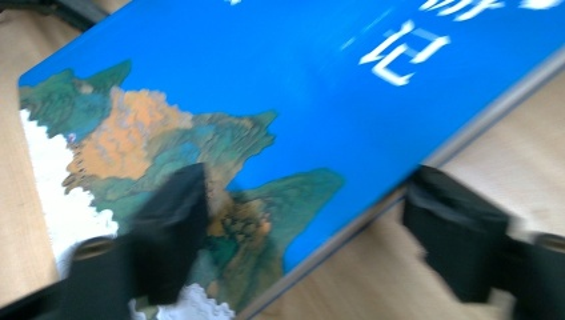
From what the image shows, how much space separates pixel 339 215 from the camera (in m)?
0.090

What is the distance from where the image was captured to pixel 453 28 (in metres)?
0.101

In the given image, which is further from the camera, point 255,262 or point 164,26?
point 164,26

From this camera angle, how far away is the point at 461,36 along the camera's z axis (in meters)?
0.099

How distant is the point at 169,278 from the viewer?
0.062 meters

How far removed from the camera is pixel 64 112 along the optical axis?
0.452 ft

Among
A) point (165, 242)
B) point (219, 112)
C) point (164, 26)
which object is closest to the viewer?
point (165, 242)

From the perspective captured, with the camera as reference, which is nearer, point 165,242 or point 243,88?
point 165,242

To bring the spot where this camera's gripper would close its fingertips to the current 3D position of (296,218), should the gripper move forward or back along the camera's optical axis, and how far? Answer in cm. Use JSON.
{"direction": "back", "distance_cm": 1.9}

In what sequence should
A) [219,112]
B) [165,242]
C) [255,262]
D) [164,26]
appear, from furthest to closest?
[164,26] > [219,112] > [255,262] > [165,242]

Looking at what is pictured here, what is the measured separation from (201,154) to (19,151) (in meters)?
0.147

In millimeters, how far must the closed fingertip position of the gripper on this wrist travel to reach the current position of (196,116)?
51

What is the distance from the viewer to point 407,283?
0.109m

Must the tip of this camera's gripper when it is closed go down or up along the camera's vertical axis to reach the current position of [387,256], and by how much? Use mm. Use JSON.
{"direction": "down", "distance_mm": 31}

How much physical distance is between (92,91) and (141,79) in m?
0.027

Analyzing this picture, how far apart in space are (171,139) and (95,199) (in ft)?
0.127

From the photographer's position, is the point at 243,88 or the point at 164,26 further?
the point at 164,26

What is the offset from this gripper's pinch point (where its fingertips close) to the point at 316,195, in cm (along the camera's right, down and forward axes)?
(0.2, 0.5, -1.8)

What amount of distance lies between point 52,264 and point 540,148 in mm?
228

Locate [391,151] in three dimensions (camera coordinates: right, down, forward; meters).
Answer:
(0.034, -0.003, 0.091)

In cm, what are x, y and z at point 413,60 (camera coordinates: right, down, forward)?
(4.6, -3.5, 10.1)

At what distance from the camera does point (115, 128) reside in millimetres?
127

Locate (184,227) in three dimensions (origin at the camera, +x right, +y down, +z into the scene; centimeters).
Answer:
(-2.2, 1.5, 6.7)

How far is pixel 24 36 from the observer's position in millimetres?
218

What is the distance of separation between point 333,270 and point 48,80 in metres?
0.169

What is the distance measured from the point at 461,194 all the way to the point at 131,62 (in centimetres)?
14.7

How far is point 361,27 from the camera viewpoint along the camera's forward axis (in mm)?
113
